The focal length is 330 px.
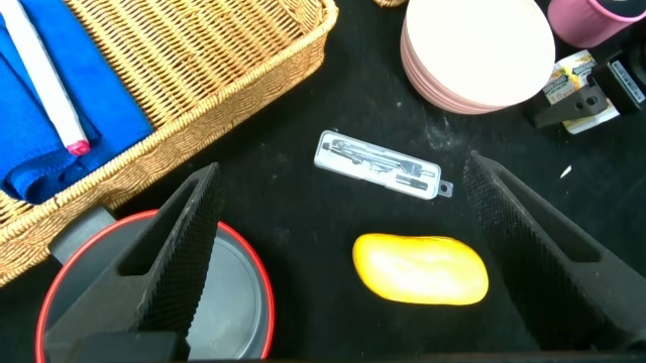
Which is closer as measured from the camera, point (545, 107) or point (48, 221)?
point (48, 221)

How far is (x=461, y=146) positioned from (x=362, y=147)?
114 millimetres

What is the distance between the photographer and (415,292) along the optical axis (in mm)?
263

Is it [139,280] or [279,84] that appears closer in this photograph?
[139,280]

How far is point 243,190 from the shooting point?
0.996ft

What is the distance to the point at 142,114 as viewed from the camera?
0.935 feet

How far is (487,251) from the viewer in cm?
32.4

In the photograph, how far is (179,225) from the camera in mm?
84

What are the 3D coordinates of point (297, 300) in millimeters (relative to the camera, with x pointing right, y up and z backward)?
(-17, -106, -286)

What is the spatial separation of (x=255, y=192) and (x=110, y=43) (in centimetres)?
20.0

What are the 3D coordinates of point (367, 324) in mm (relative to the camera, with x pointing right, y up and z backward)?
(46, -128, -290)

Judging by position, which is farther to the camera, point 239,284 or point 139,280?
point 239,284

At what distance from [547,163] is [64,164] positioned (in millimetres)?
466

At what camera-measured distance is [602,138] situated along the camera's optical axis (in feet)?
1.248

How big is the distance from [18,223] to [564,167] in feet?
1.633

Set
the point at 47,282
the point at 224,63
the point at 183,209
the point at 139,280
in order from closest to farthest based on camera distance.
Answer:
the point at 139,280 → the point at 183,209 → the point at 47,282 → the point at 224,63

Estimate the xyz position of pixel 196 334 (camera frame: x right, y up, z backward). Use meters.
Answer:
(-0.100, -0.128, -0.270)

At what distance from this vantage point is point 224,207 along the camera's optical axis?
29.8cm

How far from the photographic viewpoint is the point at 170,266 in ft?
0.245

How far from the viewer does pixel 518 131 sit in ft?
1.200

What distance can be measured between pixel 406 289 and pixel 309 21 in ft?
0.875

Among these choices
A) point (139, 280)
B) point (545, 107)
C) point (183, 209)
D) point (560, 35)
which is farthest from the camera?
point (560, 35)

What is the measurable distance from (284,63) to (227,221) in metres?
0.148
